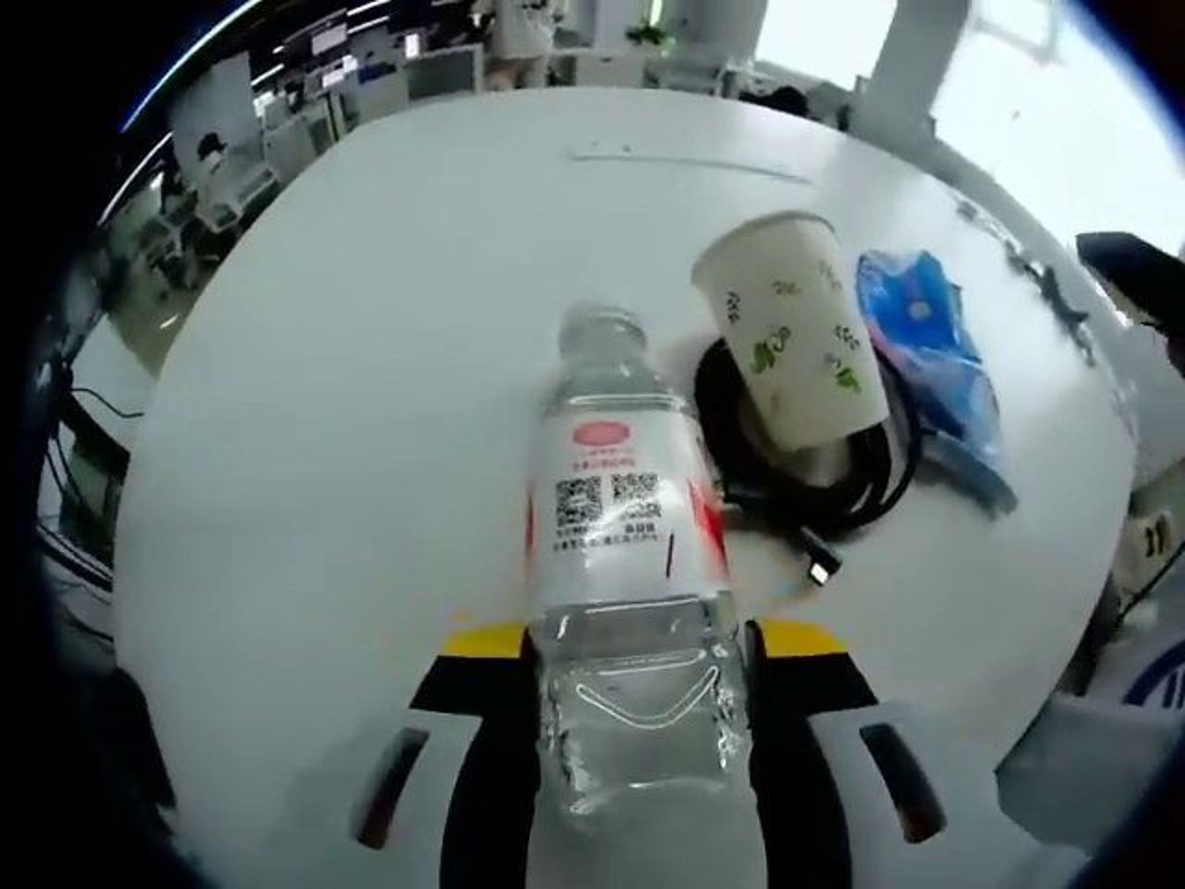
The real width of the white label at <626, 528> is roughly 1.9 inches.
